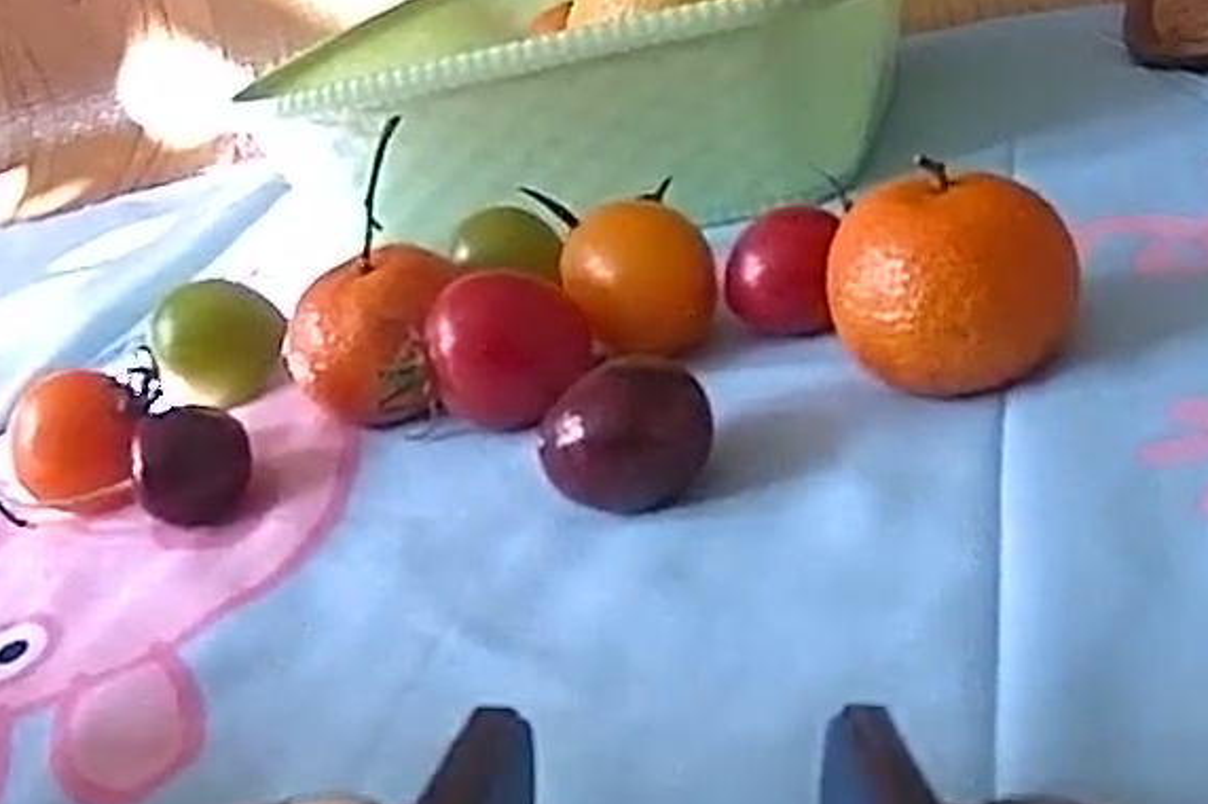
Query: Placing cropped thumbnails of the orange tomato @ (x=642, y=269) and the green tomato @ (x=218, y=337) side by side in their original left-to-right order, which would be at the left end, the orange tomato @ (x=642, y=269) or the green tomato @ (x=218, y=337)?
Result: the green tomato
Query: Which side of the green tomato @ (x=218, y=337), left or right from the camera's view, can a gripper come in from sideways with no risk of bumping the big orange @ (x=959, y=269)?
Result: left
Query: If you cut out the orange tomato @ (x=642, y=269) and the big orange @ (x=959, y=269) and pasted them in a row reversing their left-to-right order, which would be leftmost, the orange tomato @ (x=642, y=269) or the big orange @ (x=959, y=269)?
Result: the big orange
